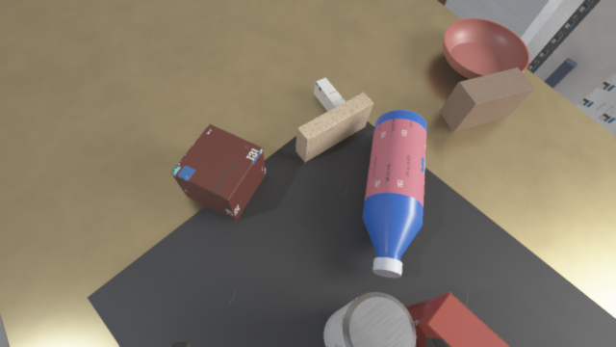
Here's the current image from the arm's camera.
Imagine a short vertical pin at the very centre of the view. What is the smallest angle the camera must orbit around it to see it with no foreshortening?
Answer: about 62°
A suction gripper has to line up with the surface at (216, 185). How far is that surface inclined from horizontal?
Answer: about 0°
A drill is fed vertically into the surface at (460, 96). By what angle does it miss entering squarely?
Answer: about 90°
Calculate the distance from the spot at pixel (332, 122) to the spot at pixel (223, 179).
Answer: about 0.154 m
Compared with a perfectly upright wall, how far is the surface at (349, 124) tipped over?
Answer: about 0°
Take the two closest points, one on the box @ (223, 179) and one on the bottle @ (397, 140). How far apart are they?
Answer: about 0.130 m
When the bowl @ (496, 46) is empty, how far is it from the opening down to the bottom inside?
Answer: about 0.031 m
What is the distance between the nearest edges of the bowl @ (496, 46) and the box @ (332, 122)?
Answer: about 0.181 m
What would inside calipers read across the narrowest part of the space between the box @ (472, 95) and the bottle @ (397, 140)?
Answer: about 0.069 m
